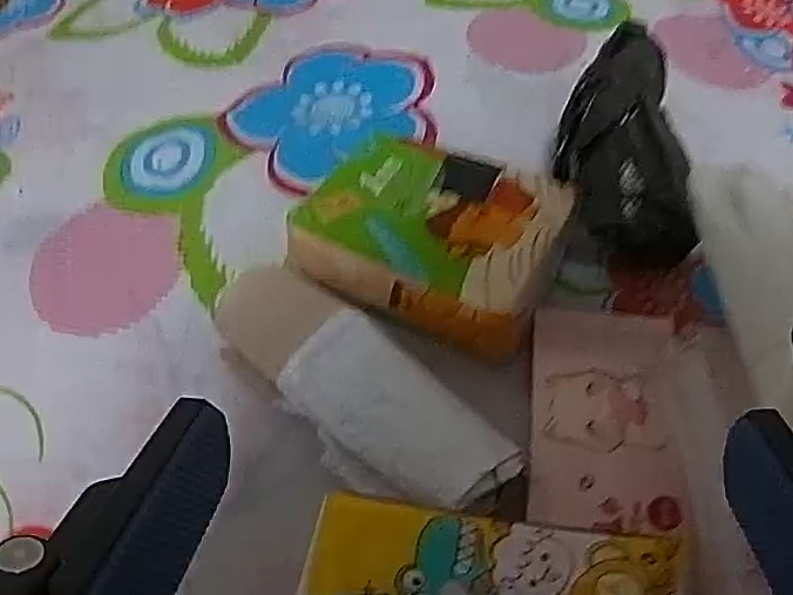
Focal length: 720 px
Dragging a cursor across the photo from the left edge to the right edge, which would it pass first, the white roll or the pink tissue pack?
the white roll
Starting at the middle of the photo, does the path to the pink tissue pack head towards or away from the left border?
away from
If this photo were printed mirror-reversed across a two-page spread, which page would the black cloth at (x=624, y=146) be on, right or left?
left
